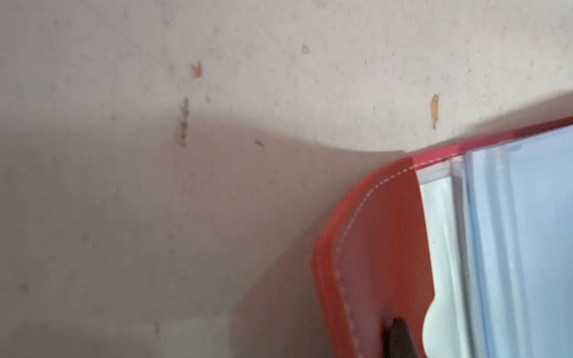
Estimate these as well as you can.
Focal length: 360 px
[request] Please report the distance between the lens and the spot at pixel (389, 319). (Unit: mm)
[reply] approx. 87 mm
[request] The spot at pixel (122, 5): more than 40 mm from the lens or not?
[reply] yes
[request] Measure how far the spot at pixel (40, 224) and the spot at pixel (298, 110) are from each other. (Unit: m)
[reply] approx. 0.055 m
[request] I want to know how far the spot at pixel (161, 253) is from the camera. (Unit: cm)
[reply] approx. 8.9 cm
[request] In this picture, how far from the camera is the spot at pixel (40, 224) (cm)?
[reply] approx. 8.4 cm
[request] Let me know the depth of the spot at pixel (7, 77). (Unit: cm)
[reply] approx. 7.9 cm
